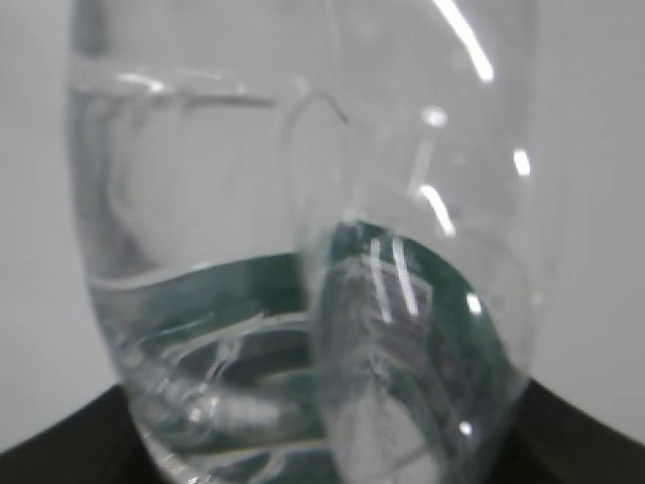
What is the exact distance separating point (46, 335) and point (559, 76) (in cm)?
35.6

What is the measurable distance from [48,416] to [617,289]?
0.342 m

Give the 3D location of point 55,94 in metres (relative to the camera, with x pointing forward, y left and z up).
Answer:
(0.318, 0.171, 0.083)

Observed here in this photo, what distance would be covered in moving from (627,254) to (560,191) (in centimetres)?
5.5

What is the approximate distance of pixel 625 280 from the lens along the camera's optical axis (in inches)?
11.92

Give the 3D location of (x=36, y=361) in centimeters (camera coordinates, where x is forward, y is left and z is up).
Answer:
(27.5, 15.9, -7.6)

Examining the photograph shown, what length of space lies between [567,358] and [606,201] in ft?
0.333

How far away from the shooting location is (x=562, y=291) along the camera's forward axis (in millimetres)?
320

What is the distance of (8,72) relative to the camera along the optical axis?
0.908ft

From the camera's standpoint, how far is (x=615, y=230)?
30.7 cm

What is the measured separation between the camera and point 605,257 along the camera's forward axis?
12.16 inches

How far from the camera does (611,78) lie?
1.024 feet

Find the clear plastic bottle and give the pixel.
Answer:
(302,252)

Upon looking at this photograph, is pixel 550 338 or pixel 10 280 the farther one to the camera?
pixel 550 338

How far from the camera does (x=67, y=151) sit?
32.3 cm

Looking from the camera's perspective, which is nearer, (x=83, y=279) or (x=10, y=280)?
(x=10, y=280)

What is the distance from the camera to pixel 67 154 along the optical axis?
1.055ft
